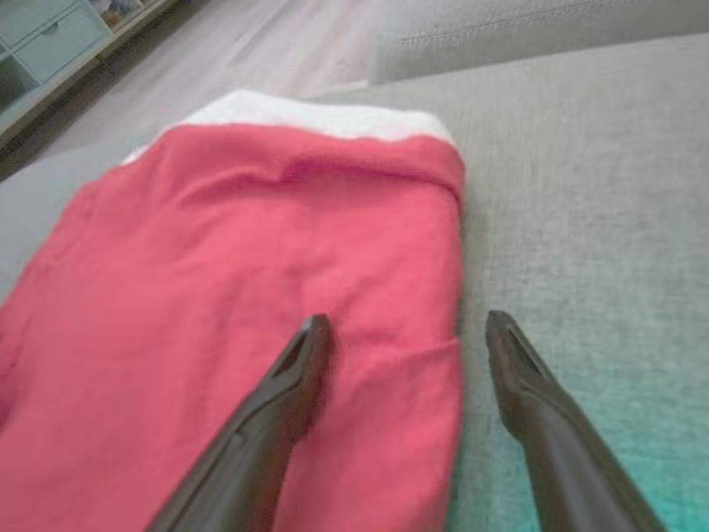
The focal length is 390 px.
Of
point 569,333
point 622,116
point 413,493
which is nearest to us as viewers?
point 413,493

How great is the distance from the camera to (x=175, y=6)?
8.754 feet

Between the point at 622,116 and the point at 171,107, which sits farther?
the point at 171,107

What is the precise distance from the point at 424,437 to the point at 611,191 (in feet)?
0.34

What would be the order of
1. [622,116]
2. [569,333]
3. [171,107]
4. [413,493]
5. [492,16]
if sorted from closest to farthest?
[413,493] → [569,333] → [622,116] → [492,16] → [171,107]

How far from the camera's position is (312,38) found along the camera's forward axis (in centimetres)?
148.5

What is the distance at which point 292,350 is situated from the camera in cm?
9.2

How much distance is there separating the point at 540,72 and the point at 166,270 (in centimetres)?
20.3

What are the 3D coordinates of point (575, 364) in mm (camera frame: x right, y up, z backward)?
(56, -25, -92)

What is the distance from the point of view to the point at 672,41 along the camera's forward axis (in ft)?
0.62

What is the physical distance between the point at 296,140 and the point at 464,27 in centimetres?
31.7

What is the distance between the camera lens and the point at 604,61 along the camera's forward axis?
189 mm

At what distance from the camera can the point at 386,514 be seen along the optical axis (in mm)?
73

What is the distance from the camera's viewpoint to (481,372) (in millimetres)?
99

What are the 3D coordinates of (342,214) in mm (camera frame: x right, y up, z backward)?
(-3, 16, -126)

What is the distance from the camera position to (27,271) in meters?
0.16

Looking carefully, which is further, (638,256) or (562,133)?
(562,133)

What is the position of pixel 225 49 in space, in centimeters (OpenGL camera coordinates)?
(-53.6, 90.6, -175.5)

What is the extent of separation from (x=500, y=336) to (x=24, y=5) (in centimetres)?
230.9

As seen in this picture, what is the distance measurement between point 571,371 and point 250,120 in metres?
0.14

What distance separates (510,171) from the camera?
14.8 cm

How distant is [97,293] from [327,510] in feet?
0.34

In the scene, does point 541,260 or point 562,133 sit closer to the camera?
point 541,260
